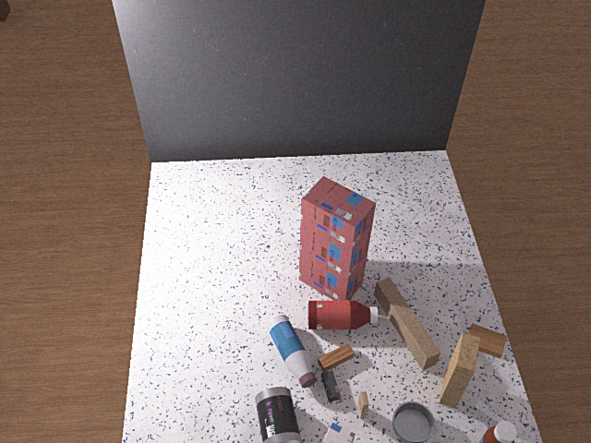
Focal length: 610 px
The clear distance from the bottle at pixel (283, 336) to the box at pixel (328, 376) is 0.5 inches.
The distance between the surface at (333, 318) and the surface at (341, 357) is 2.8 inches.
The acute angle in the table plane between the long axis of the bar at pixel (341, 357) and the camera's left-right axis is 29°.
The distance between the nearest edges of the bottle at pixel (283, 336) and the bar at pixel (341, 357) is 0.6 inches.
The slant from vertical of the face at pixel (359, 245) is 0°.
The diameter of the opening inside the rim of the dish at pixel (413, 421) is 2.5 inches.
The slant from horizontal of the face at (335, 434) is 0°.
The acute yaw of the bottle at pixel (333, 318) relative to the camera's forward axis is 89°.
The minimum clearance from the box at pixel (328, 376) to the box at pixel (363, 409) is 1.2 inches.
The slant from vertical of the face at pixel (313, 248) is 0°.
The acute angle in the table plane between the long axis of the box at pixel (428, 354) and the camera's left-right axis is 65°.
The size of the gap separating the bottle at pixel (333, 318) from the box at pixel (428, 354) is 0.9 inches.
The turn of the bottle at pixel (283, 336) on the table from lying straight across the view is 64°.
